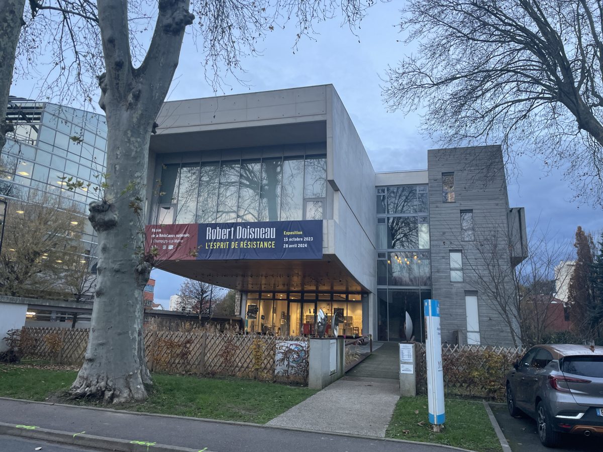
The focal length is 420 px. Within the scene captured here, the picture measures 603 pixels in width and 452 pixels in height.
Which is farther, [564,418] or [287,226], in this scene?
[287,226]

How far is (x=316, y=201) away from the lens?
67.6ft

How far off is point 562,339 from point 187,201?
1828 cm

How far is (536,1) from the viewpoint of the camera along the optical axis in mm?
11781

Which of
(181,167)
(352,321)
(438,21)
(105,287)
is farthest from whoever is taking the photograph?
(352,321)

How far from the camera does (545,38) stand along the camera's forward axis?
1196 cm

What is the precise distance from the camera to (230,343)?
12.3m

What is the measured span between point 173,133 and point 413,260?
17855 millimetres

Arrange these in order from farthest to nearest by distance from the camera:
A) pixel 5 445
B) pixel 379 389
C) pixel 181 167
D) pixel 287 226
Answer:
pixel 181 167 → pixel 287 226 → pixel 379 389 → pixel 5 445

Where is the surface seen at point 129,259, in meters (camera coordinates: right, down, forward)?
(-3.59, 0.70, 8.84)

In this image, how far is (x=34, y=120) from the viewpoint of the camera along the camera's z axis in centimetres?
3594

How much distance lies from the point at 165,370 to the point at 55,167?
3469cm

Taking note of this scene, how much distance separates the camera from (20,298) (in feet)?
47.3

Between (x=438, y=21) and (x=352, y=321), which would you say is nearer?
(x=438, y=21)

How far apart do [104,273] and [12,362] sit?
7.88 meters

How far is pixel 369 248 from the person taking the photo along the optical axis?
28281 millimetres

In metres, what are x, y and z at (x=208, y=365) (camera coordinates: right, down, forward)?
(-2.73, 4.12, 12.46)

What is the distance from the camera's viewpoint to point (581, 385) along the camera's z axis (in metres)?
6.39

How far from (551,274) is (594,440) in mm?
8566

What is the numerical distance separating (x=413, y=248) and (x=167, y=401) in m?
23.6

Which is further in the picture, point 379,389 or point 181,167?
point 181,167

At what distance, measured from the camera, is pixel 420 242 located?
29.5m

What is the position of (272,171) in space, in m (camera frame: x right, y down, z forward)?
(-1.49, -2.84, 21.83)
